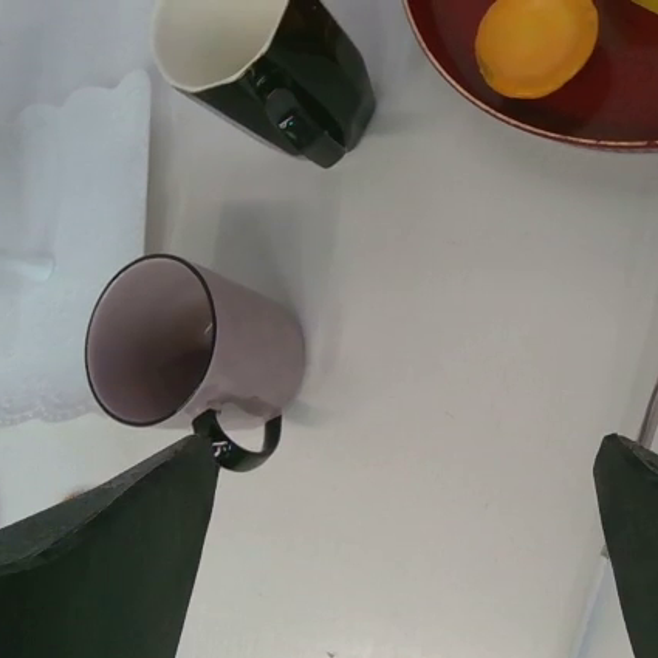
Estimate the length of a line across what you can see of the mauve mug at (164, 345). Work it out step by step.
Real size: about 11.6 cm
Edges: (93, 314), (290, 401)
Apparent size = sqrt((290 - 93)^2 + (401 - 314)^2) = 215 px
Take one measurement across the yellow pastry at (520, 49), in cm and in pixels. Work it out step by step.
Real size: about 5.9 cm
Edges: (476, 49), (592, 49)
Apparent size = 592 - 476 = 116 px
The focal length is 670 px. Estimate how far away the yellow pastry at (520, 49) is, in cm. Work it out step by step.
Depth = focal length * real size / apparent size = 670 * 5.9 / 116 = 34.1 cm
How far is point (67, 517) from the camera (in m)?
0.095
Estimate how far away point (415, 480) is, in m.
0.360
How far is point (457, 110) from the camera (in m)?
0.382
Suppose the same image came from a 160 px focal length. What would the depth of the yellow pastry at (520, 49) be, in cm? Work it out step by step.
Depth = focal length * real size / apparent size = 160 * 5.9 / 116 = 8.1 cm
